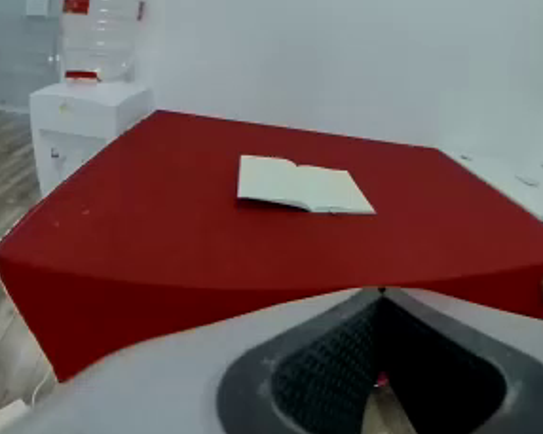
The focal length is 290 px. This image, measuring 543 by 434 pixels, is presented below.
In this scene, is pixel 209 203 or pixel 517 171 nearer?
pixel 209 203

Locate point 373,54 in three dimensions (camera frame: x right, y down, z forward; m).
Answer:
(0.354, -0.617, 0.919)

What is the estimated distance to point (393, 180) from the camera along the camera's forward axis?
0.768 meters

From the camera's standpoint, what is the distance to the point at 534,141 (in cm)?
109.3

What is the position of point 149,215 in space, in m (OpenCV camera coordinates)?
(-0.218, 0.001, 0.538)

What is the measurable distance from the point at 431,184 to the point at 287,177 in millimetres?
451

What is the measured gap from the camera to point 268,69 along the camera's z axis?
96.8cm

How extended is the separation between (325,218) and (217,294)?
26.4 cm

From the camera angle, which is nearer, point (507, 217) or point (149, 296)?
point (149, 296)

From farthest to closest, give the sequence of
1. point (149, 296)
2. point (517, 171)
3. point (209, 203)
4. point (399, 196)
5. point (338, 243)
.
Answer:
1. point (517, 171)
2. point (399, 196)
3. point (209, 203)
4. point (338, 243)
5. point (149, 296)

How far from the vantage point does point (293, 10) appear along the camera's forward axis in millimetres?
850

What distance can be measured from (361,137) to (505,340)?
3.767 feet

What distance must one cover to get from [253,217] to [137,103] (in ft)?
2.121

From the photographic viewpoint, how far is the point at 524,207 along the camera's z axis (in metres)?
0.683

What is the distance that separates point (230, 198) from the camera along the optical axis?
614 mm

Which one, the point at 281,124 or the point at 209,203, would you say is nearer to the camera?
the point at 209,203

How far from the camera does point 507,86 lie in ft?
3.092

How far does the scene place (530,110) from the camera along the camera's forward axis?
39.39 inches

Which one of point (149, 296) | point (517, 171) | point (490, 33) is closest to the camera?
point (149, 296)

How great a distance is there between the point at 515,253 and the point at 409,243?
0.265m

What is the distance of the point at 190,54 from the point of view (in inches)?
37.25

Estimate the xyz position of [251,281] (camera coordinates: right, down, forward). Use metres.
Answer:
(-0.030, 0.091, 0.430)

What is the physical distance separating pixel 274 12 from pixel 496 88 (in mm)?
1064
